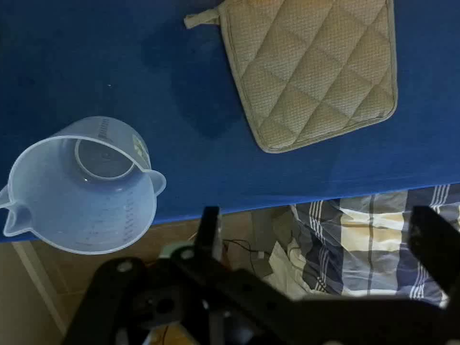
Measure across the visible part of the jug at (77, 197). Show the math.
Physical size ≈ 14.0 cm
Endpoints: (44, 139), (109, 252)
Size in pixels = √((109 − 44)² + (252 − 139)²) = 130 px
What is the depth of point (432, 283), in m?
0.98
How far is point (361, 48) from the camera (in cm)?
44.4
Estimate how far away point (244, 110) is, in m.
0.47
